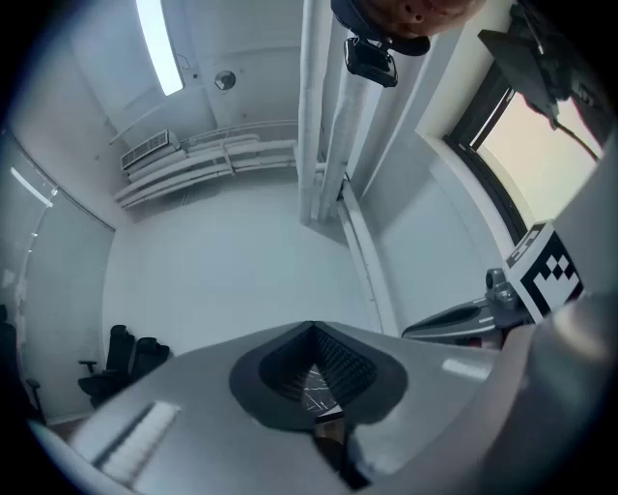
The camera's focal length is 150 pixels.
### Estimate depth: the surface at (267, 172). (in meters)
1.76 meters

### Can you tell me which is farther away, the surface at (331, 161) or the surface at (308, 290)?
the surface at (308, 290)

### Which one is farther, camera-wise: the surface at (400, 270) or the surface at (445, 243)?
the surface at (400, 270)

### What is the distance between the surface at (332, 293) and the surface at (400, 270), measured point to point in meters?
0.59 meters

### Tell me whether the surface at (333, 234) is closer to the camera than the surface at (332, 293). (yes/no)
no

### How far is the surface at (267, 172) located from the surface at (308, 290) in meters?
1.57 meters

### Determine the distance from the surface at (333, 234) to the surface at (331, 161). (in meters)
0.76 meters

